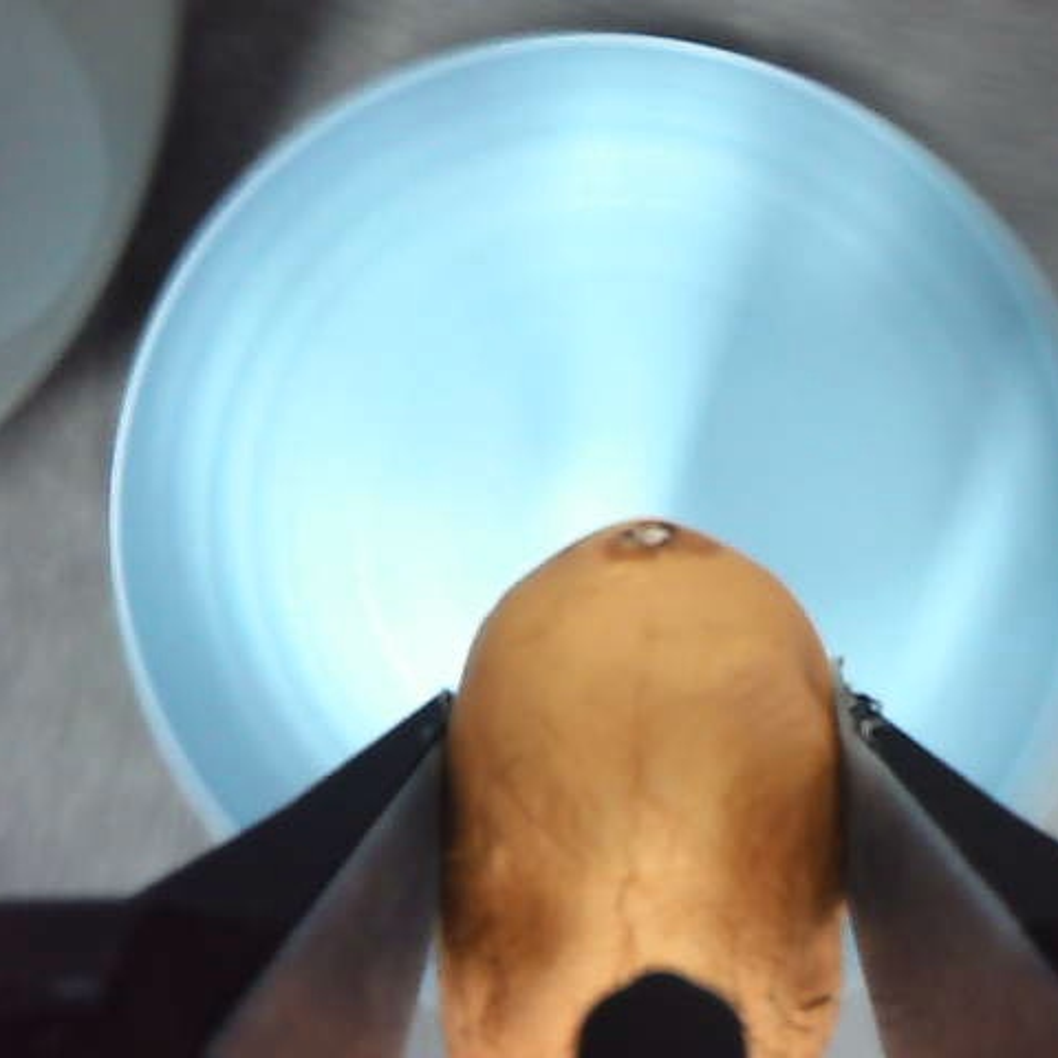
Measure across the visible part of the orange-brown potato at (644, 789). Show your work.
Actual span ≈ 4.3 cm
Edge pixels: (448, 789), (838, 789)
Span in the image = 838 - 448 = 390 px
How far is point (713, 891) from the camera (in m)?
0.095
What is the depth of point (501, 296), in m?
0.213
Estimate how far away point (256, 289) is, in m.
0.202
